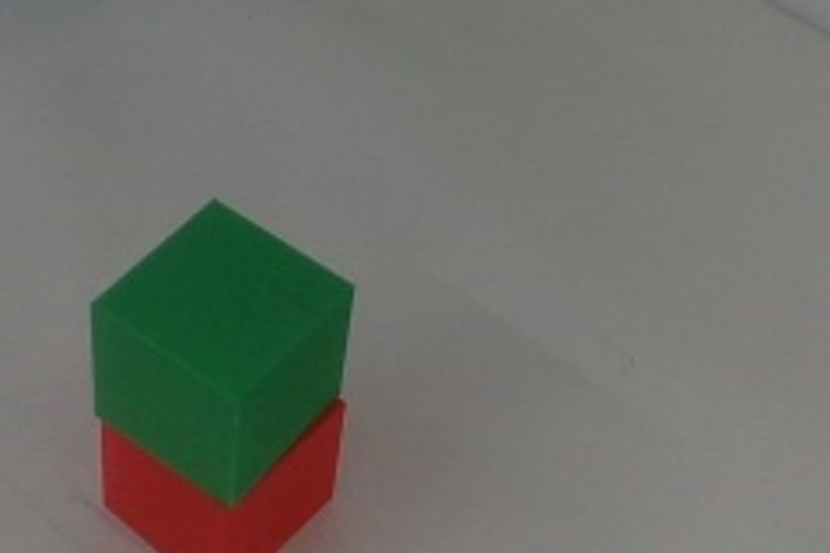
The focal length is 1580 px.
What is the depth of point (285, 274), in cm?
42.8
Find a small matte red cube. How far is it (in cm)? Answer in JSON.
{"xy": [218, 540], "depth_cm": 45.8}
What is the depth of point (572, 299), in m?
0.565
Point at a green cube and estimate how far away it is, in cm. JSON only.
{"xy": [218, 327], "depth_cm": 41.4}
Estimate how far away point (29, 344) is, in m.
0.532
